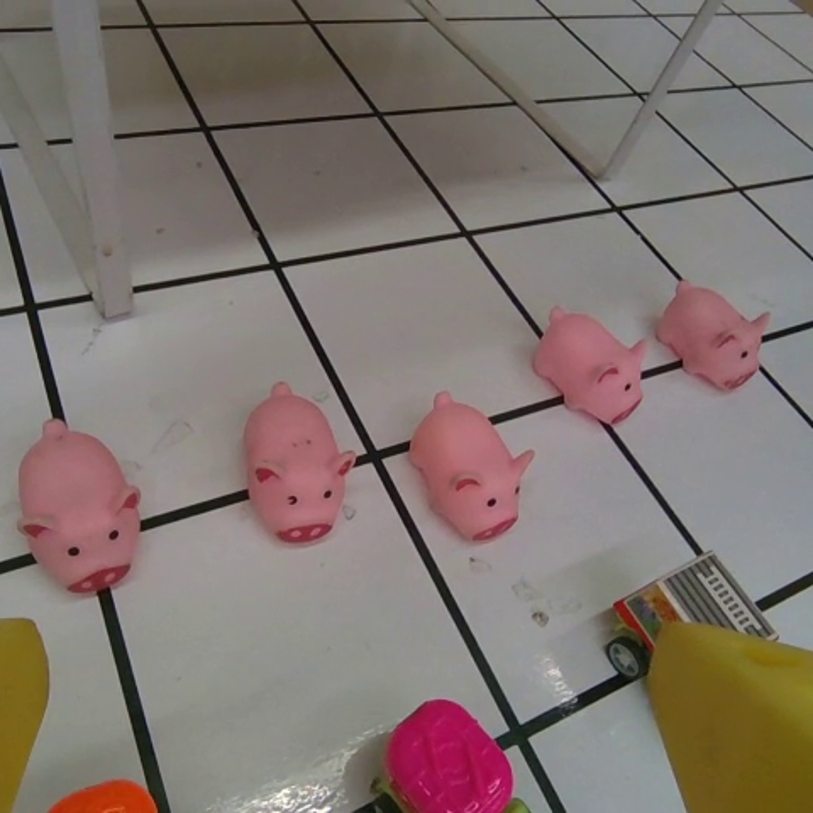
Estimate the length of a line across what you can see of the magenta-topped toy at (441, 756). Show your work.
Real size ~ 2.9 cm
Edges: (385, 756), (507, 756)
Apparent size = 507 - 385 = 122 px
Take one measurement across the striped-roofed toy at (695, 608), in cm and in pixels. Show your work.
Real size ~ 4.1 cm
Edges: (615, 634), (746, 593)
Apparent size = sqrt((746 - 615)**2 + (634 - 593)**2) = 137 px
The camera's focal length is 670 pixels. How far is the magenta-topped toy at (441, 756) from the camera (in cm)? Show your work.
Distance from the camera = focal length * real size / apparent size = 670 * 2.9 / 122 = 15.9 cm
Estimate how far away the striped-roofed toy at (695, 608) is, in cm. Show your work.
Distance from the camera = focal length * real size / apparent size = 670 * 4.1 / 137 = 20.1 cm
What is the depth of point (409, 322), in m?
0.28
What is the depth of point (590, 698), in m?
0.21
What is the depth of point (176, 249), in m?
0.28
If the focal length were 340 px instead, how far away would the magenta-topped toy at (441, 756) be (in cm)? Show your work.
Distance from the camera = focal length * real size / apparent size = 340 * 2.9 / 122 = 8.1 cm
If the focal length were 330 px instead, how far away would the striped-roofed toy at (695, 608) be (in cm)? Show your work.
Distance from the camera = focal length * real size / apparent size = 330 * 4.1 / 137 = 9.9 cm
